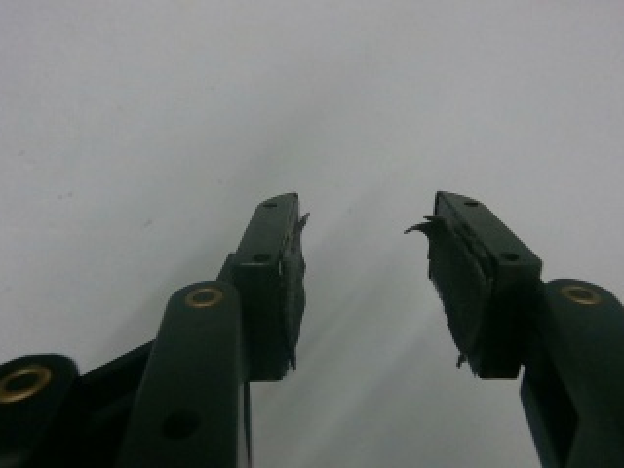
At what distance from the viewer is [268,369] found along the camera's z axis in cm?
8.4

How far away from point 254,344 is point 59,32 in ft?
0.57

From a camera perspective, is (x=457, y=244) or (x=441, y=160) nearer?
(x=457, y=244)

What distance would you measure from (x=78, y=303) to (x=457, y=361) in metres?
0.13

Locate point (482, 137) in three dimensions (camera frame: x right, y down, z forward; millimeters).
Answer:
(71, -40, 171)

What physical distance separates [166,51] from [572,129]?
0.17 m

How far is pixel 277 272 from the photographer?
79 millimetres

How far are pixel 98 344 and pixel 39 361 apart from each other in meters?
0.09

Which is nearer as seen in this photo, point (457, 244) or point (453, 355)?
point (457, 244)

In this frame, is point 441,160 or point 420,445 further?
point 441,160

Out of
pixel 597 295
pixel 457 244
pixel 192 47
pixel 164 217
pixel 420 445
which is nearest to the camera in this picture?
pixel 597 295

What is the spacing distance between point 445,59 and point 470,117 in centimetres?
3.0

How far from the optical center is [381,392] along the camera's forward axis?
144 millimetres

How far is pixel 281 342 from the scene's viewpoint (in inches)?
3.25

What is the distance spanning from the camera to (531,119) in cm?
17.4

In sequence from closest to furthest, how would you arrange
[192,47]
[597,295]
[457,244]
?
[597,295], [457,244], [192,47]

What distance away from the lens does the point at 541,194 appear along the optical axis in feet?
0.54

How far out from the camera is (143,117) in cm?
17.2

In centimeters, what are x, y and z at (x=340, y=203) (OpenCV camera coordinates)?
(1.1, -1.2, 16.3)

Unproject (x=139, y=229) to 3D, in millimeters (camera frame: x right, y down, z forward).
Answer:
(-63, -2, 160)

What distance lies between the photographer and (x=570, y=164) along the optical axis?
169 mm

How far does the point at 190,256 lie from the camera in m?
0.16

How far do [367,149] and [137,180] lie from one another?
0.295ft
